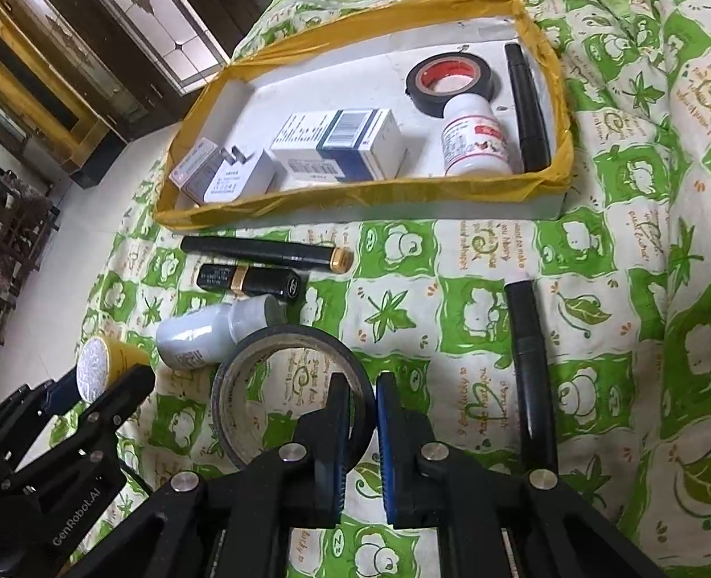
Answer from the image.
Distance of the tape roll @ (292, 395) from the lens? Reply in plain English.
About 17.4 centimeters.
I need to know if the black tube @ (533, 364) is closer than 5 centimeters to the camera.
no
